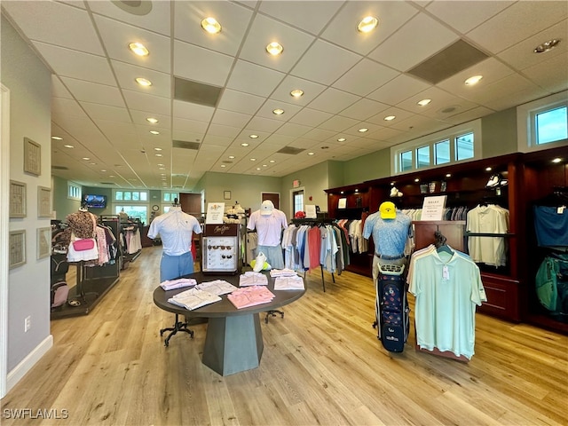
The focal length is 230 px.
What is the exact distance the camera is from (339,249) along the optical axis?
4480 millimetres

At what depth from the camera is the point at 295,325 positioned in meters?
3.01

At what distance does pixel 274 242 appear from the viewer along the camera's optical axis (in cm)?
356

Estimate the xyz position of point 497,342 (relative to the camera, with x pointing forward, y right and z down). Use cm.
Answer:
(256, 237, 143)

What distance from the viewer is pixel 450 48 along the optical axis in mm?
2295

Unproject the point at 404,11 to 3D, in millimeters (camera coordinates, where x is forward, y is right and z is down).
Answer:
(1877, 979, -1636)

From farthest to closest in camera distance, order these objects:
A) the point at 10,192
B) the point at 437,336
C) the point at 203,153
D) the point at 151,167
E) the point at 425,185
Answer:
1. the point at 151,167
2. the point at 203,153
3. the point at 425,185
4. the point at 437,336
5. the point at 10,192

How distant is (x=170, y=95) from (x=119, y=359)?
318 cm

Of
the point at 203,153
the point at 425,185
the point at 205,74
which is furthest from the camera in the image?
the point at 203,153

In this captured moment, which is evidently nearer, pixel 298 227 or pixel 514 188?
pixel 514 188

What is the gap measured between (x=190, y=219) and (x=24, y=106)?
176 centimetres

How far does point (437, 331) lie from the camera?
7.25 ft

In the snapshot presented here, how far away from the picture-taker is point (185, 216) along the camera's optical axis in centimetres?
277

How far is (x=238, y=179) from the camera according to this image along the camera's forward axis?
905 cm

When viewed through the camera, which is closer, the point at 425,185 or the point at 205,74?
the point at 205,74

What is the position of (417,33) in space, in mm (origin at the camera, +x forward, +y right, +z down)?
(2109, 1222, -1644)

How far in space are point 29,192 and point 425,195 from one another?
569 cm

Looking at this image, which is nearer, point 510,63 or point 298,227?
point 510,63

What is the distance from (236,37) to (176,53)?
684 millimetres

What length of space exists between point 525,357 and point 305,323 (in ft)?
7.34

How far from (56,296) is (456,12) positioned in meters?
5.63

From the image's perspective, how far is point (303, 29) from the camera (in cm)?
205

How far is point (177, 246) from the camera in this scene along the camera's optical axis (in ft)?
8.63
